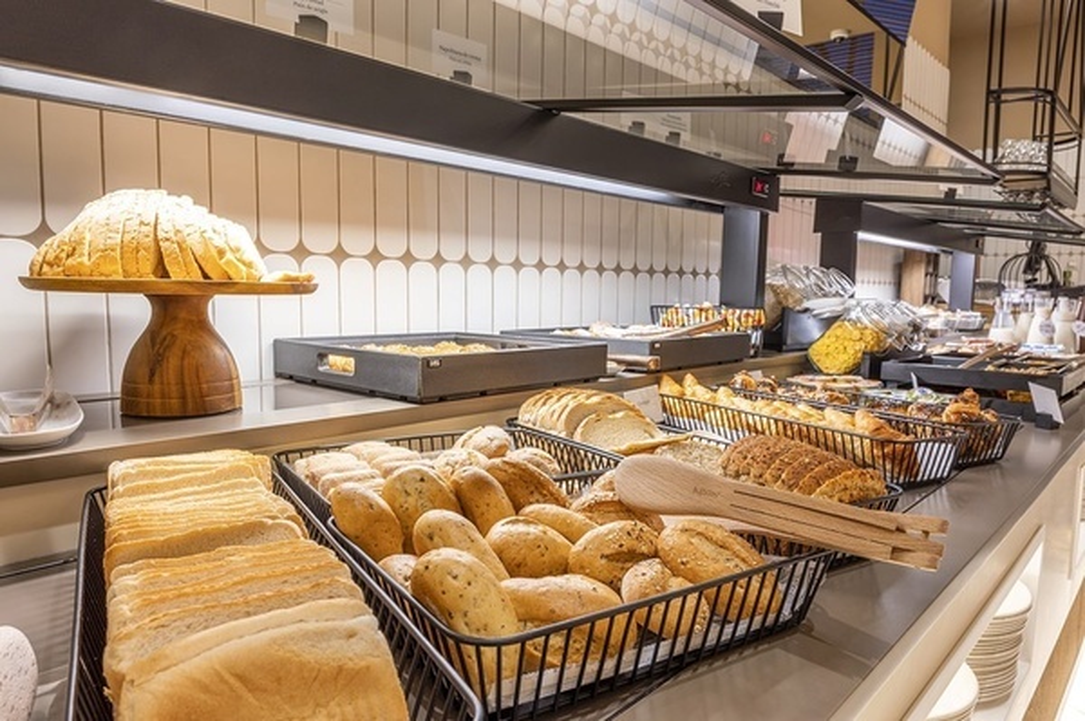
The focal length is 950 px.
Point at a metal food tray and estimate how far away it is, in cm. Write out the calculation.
Position in the image: (436, 369)
Edge pixels: (277, 365), (603, 365)
Span in pixels = 603 - 277 = 326 px
Actual span ≈ 40.3 cm
Distance = focal length * actual span / span in pixels = 950 * 40.3 / 326 = 117.4 cm
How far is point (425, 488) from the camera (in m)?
0.743
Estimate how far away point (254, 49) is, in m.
0.921
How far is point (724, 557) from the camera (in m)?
0.681
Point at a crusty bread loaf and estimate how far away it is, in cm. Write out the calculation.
Position in the image: (149, 243)
Edge pixels: (44, 243), (311, 279)
Span in pixels = sqrt((311 - 44)^2 + (279 - 243)^2) = 269 px
Actual span ≈ 26.0 cm
Distance = focal length * actual span / span in pixels = 950 * 26.0 / 269 = 91.8 cm
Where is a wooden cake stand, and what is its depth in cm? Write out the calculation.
Position in the image: (178, 342)
Edge pixels: (22, 277), (239, 382)
Span in pixels = sqrt((239 - 22)^2 + (382 - 277)^2) = 241 px
Actual span ≈ 25.1 cm
Distance = focal length * actual span / span in pixels = 950 * 25.1 / 241 = 98.9 cm
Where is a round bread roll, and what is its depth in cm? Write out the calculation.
Position in the image: (469, 611)
Edge pixels: (434, 550), (509, 676)
Span in pixels = sqrt((509 - 434)^2 + (676 - 550)^2) = 147 px
Actual span ≈ 9.3 cm
Distance = focal length * actual span / span in pixels = 950 * 9.3 / 147 = 60.1 cm
